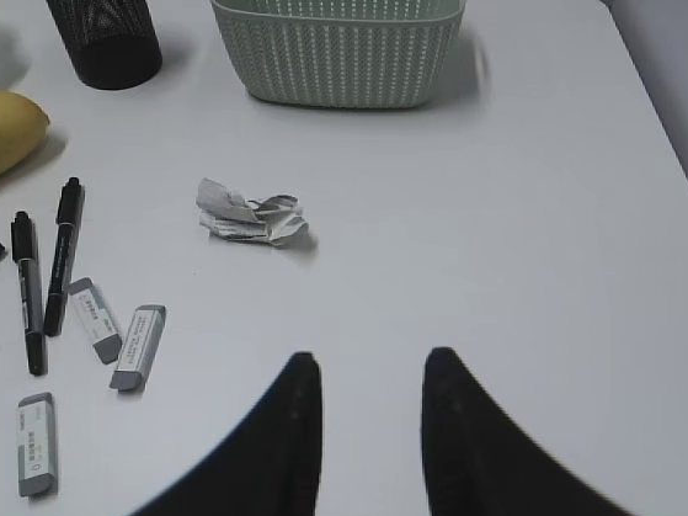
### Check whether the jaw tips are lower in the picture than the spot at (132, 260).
yes

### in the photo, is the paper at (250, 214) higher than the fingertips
yes

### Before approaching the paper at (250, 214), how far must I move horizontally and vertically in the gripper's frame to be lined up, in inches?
3.1 inches left, 2.3 inches down

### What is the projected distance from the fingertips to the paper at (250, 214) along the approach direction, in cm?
about 28.5 centimetres

